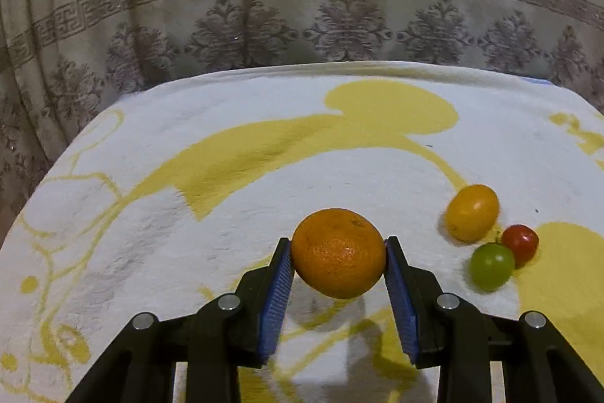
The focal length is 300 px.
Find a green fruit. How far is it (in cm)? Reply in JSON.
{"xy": [492, 263], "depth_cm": 15.0}
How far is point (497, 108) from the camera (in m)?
0.330
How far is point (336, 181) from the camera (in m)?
0.233
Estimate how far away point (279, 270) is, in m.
0.096
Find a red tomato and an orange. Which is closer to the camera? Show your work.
Red tomato: pixel (519, 237), depth ≈ 16.6 cm
Orange: pixel (337, 248), depth ≈ 10.3 cm
Compare the depths: 10.3 < 16.6
Closer to the camera: orange
